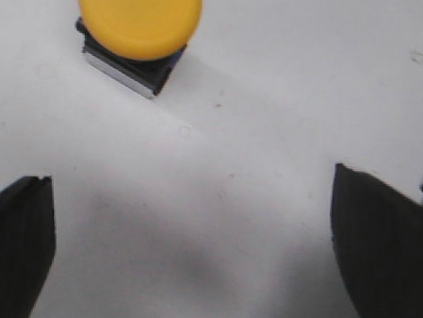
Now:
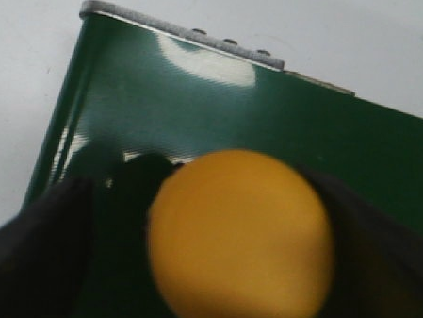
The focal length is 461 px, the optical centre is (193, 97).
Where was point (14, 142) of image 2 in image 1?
[265, 269]
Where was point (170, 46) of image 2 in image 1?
out of view
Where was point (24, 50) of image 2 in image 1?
[290, 168]
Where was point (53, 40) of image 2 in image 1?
[320, 163]
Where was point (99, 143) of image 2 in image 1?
out of view
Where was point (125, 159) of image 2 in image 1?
out of view
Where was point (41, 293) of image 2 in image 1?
on the gripper
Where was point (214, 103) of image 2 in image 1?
out of view
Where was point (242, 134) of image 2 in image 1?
out of view
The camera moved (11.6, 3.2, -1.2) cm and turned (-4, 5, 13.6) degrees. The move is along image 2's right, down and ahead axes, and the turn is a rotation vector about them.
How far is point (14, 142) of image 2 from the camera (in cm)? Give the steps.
In image 1: (265, 269)
Lens distortion: small
With the camera's turn undone = (265, 269) rotated by (4, -5, -13.6) degrees = (257, 215)
Parallax in x = 257 - 14 = 243 px
Pixels from centre = 257 - 193 = 64 px
Depth = (focal length * move right - pixels from centre * move ahead) / parallax = (461 * 11.6 - 64 * (-1.2)) / 243 = (5347.6 - (-76.8)) / 243 = 5424.4 / 243 = 22.3 cm
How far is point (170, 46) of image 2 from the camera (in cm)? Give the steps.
In image 1: out of view, so can't triangulate
Estimated depth ≈ 17.6 cm
